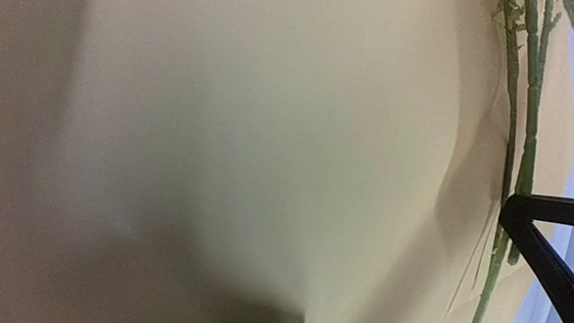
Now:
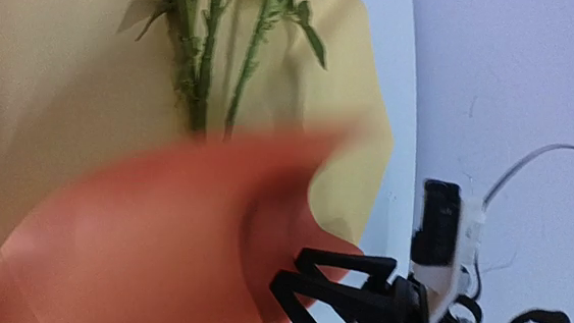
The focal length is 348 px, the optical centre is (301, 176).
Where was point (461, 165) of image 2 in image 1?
out of view
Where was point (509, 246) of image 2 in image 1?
out of view
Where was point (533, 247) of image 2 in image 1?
out of view
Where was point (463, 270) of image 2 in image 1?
moved
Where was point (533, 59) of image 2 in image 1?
out of view
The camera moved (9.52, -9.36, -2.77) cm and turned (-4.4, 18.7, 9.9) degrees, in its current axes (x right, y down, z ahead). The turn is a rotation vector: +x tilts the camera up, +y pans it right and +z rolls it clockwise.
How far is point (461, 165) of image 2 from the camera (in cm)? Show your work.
Match in image 1: out of view, so can't triangulate
Depth ≈ 63.6 cm
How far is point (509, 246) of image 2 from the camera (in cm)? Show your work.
Match in image 1: out of view, so can't triangulate
Depth ≈ 60.5 cm
